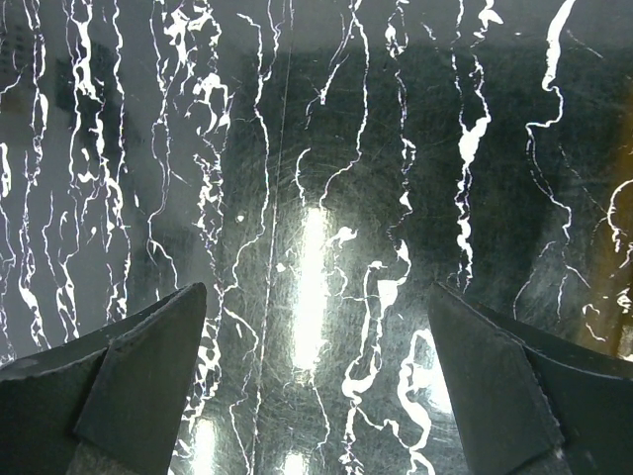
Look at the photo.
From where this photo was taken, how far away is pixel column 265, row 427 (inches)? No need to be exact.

I'd estimate 12 inches.

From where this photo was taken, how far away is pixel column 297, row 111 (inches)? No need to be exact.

I'd estimate 11 inches.

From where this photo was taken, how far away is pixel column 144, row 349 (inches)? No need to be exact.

I'd estimate 4 inches.

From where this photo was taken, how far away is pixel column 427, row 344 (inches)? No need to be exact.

I'd estimate 10 inches.

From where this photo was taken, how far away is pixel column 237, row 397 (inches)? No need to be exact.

I'd estimate 12 inches.

